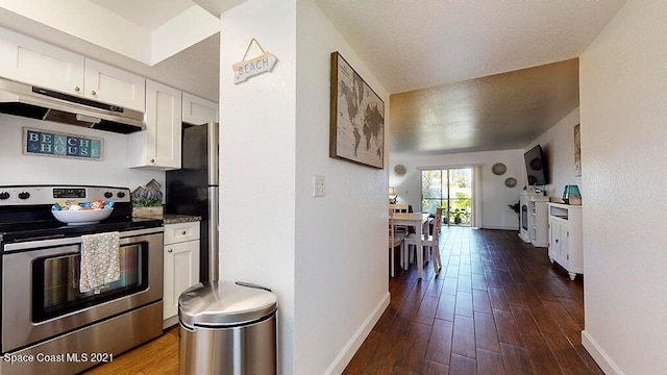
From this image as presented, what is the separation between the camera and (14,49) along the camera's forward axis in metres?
1.57

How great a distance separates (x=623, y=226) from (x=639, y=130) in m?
0.52

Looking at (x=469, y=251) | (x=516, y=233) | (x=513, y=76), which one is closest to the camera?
(x=513, y=76)

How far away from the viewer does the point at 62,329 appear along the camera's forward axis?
1.53m

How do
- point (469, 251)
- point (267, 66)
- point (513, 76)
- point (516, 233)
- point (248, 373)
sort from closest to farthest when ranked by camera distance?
1. point (248, 373)
2. point (267, 66)
3. point (513, 76)
4. point (469, 251)
5. point (516, 233)

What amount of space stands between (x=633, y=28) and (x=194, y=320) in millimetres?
2480

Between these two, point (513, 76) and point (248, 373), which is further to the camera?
point (513, 76)

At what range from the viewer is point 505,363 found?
1687 mm

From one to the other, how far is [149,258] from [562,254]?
4.85 m

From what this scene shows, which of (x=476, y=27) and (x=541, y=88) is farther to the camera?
(x=541, y=88)

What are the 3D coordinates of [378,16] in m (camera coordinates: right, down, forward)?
(0.26, -0.97, 1.46)

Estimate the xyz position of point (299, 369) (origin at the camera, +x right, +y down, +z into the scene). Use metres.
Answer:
(-0.16, 0.87, 1.24)

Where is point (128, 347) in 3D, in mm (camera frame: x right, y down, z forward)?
(-1428, 1116, 1802)

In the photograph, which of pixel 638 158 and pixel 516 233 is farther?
pixel 516 233

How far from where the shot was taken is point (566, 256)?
345 cm

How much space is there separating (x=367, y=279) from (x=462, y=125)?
394cm

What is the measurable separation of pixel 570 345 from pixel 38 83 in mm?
4039

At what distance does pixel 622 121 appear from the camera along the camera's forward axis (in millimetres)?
1435

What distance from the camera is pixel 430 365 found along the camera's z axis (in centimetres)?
167

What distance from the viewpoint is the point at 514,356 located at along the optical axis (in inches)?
68.8

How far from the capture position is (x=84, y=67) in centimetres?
186

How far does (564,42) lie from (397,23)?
115 centimetres

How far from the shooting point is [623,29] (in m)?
1.40
